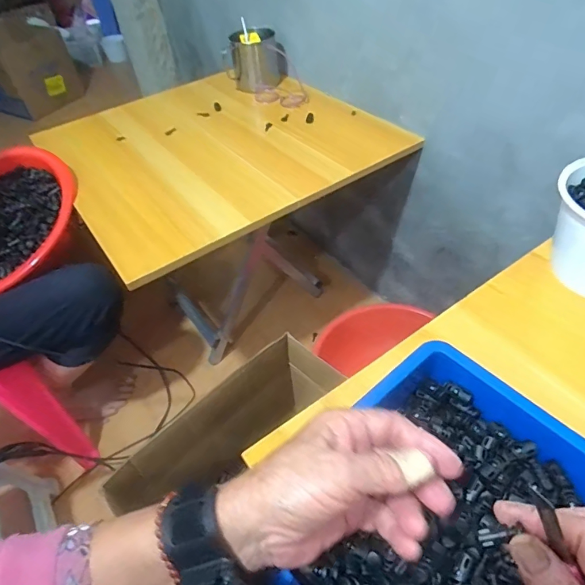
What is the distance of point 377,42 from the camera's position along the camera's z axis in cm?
81.3

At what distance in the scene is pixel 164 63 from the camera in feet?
5.351

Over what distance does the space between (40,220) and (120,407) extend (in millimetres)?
491

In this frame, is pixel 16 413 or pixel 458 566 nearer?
pixel 458 566

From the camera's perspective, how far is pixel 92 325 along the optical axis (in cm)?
75.0

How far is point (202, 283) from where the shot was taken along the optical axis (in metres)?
1.301

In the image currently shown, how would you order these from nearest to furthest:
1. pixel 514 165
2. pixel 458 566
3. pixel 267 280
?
pixel 458 566 → pixel 514 165 → pixel 267 280

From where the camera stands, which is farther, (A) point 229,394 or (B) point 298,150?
(B) point 298,150

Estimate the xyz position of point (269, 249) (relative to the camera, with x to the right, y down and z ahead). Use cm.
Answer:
(-5.4, -10.2, 103.1)

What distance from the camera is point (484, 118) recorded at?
2.323ft

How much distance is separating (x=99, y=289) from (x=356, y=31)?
0.693 m

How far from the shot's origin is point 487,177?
751mm

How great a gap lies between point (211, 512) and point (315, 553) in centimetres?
7.3

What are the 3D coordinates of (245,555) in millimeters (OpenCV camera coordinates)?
(-28, 154, 254)

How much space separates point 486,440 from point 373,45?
750 millimetres

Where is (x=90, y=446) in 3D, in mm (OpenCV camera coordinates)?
(-449, 343, 966)

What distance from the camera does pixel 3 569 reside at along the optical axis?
0.870ft

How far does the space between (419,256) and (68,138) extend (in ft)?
2.658

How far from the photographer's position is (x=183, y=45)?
1.583m

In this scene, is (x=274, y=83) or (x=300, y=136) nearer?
(x=300, y=136)

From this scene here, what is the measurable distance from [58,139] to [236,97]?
0.396 metres

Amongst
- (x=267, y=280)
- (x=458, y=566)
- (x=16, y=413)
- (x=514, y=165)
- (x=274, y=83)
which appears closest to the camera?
(x=458, y=566)

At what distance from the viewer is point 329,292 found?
1.269 m
